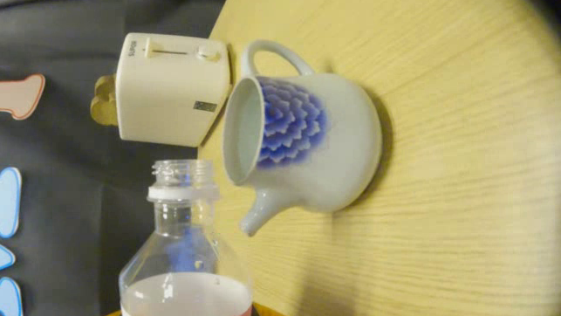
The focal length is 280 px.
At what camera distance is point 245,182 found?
127 mm

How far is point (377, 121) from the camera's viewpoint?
13.4 centimetres

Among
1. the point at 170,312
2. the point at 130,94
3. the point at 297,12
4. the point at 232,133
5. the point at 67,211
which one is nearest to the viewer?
the point at 170,312

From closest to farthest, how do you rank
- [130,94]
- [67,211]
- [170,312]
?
[170,312] → [130,94] → [67,211]

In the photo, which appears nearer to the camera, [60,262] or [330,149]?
[330,149]

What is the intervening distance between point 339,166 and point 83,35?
0.725m

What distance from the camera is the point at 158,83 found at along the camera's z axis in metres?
0.319

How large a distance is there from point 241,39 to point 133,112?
200 millimetres

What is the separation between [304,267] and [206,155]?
0.368m

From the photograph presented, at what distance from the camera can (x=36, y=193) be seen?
0.385 meters

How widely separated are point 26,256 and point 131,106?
407 millimetres

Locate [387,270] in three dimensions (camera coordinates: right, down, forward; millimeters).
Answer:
(61, 61, 128)

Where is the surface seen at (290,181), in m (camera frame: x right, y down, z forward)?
(0.005, 0.012, 0.128)

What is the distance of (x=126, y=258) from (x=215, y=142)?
0.313 metres

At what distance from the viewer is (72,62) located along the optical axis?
19.72 inches

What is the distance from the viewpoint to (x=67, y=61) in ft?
1.622

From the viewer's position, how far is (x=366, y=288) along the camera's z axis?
13.6 centimetres

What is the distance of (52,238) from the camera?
379 mm

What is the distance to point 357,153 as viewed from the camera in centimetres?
13.0

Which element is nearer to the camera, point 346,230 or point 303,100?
point 303,100

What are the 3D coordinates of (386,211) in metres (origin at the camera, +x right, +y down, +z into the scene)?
(0.058, 0.029, 0.138)

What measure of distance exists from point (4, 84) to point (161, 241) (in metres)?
0.698
